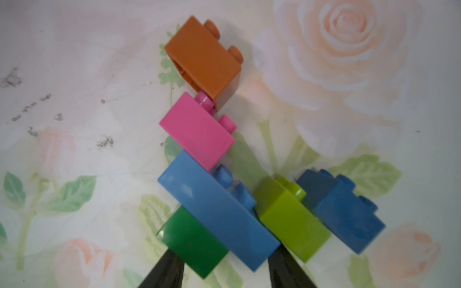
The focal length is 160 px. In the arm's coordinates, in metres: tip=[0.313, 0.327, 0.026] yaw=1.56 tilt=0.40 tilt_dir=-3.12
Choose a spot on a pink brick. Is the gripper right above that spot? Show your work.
Pink brick: at (205, 139)
Spot straight below the gripper: (227, 242)
Offset right in the picture: about -0.011 m
Offset up in the picture: about 0.056 m
Picture right, in the arm's axes = (cos(yaw), sin(yaw)) = (cos(1.56), sin(1.56)) = (0.011, 1.000)
Picture up, in the arm's axes = (-sin(yaw), cos(yaw)) = (-1.000, 0.011)
Move = offset right * picture right + offset up * picture up = -0.011 * (0.011, 1.000) + 0.056 * (-1.000, 0.011) = (-0.056, -0.010) m
Target = tip + move = (0.313, 0.327) + (-0.056, -0.010) = (0.257, 0.317) m
Length of the move = sqrt((-0.056)^2 + (-0.010)^2) = 0.057 m
Lined up (within 0.02 m)? 0.057 >= 0.02, so no
